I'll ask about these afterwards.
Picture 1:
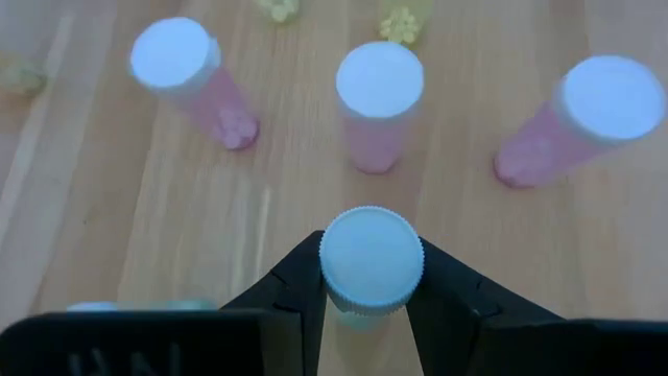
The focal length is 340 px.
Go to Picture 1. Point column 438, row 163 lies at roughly 15.6 centimeters from the camera.
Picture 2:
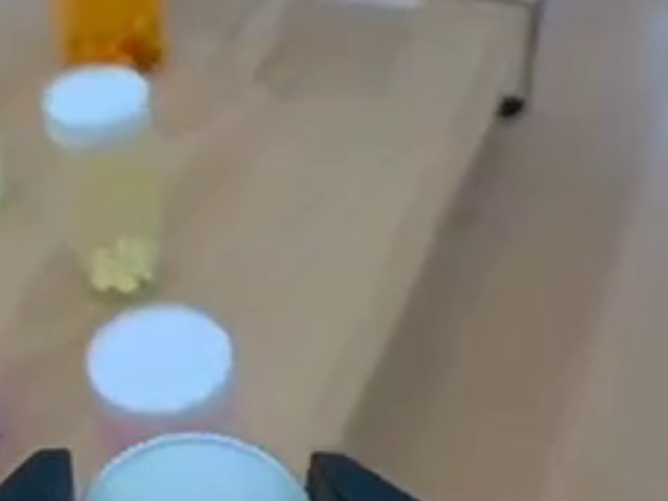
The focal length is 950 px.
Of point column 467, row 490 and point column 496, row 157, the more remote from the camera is point column 496, row 157.
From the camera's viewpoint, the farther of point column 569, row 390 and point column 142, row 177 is point column 569, row 390.
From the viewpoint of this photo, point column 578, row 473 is 28.0 centimeters away.
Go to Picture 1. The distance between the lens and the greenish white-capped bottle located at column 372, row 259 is 8.7 centimeters.
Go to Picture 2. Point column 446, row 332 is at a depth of 31.8 centimeters.
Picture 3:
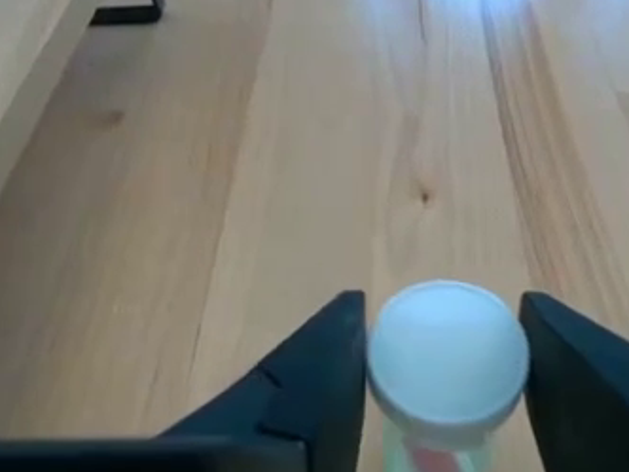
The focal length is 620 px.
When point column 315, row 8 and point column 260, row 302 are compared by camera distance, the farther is point column 315, row 8.
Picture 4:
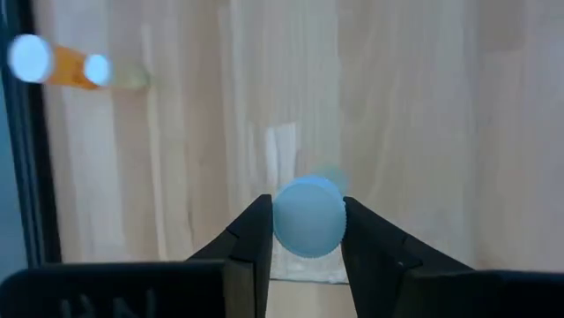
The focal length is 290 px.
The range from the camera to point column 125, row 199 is 34.3 centimeters.
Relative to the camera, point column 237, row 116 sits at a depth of 25.8 centimeters.
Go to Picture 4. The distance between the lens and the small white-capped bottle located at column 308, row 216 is 9.0 centimeters.
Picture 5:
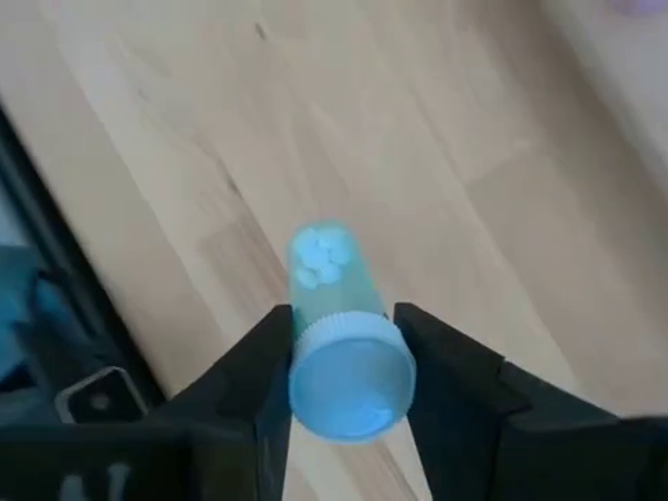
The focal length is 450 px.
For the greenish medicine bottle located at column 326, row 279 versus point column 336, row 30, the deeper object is point column 336, row 30.
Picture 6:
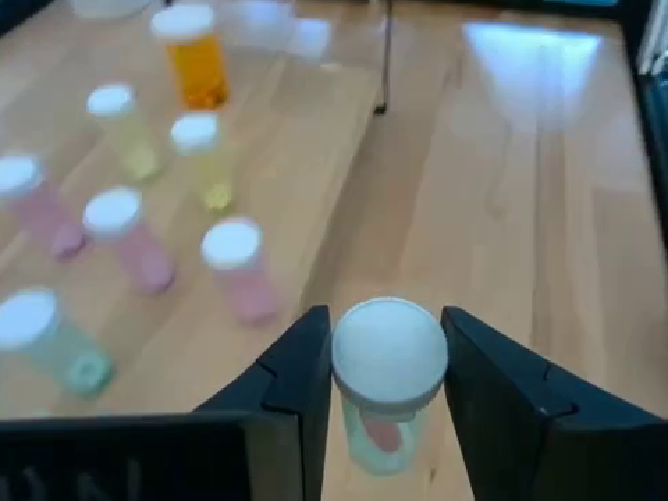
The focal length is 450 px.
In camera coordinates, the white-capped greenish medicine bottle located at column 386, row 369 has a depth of 10.0 centimeters.
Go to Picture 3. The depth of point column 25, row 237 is 20.6 centimeters.
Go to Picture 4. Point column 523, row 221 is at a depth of 25.6 centimeters.
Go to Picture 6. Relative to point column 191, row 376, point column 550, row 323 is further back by 6.1 centimeters.
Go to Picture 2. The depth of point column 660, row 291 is 33.5 centimeters.
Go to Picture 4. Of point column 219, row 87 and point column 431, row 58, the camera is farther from point column 219, row 87.
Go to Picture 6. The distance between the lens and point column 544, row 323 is 29.6 centimeters.
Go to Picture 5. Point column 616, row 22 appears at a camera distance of 16.1 centimeters.
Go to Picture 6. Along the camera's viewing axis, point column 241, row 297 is 23.0 centimeters out.
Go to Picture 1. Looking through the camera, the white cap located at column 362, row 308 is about 8.5 centimeters away.
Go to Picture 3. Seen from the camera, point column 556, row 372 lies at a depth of 8.4 centimeters.
